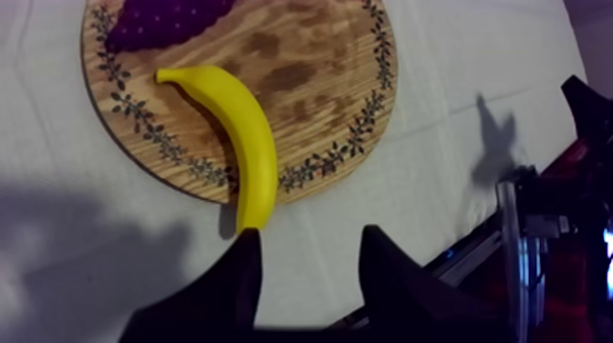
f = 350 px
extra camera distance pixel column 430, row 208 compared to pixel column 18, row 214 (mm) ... 204
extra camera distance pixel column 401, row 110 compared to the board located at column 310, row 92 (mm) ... 60
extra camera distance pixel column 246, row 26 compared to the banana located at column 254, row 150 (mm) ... 49
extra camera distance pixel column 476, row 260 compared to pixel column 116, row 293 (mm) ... 219
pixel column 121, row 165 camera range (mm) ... 263
